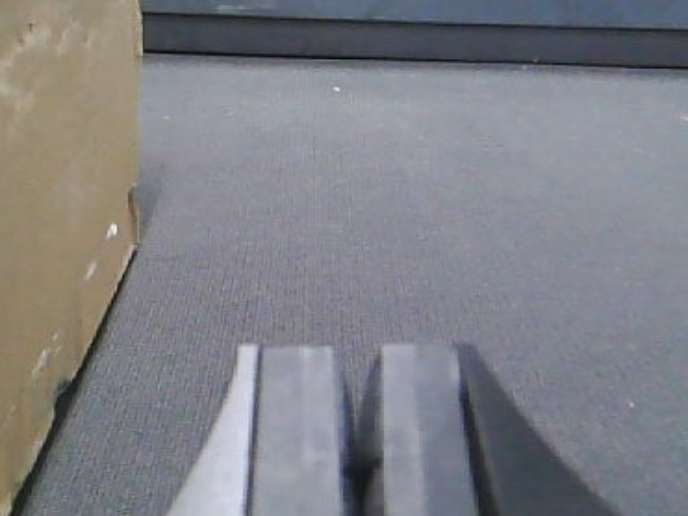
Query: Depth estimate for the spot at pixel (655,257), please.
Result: Close to 525 millimetres.
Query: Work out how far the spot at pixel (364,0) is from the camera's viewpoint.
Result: I'd say 876 millimetres.
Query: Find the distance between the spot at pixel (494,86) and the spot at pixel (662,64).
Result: Looks like 206 millimetres.
